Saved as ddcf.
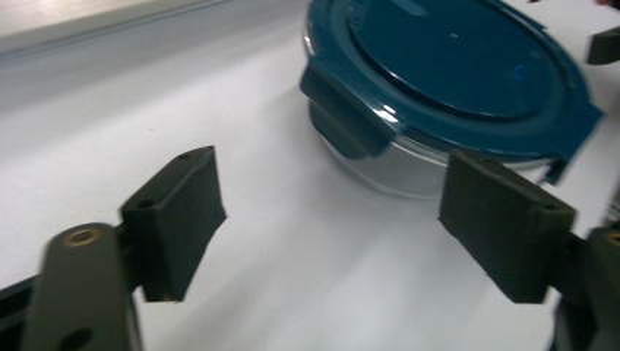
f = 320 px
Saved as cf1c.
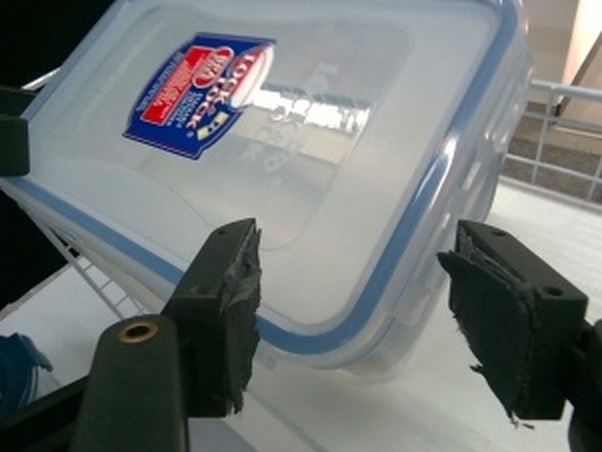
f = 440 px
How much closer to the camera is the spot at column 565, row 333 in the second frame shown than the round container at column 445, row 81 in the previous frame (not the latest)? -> 74 mm
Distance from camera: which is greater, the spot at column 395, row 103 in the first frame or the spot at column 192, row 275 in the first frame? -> The spot at column 395, row 103 in the first frame
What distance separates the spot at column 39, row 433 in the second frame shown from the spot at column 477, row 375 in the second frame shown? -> 331 mm
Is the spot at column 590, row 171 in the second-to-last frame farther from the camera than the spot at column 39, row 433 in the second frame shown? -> Yes
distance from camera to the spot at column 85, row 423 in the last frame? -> 49 mm
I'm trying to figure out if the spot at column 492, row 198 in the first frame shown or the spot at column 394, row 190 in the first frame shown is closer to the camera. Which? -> The spot at column 492, row 198 in the first frame shown
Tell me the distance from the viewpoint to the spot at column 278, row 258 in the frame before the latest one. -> 151 mm
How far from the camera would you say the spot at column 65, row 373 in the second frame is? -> 433 mm
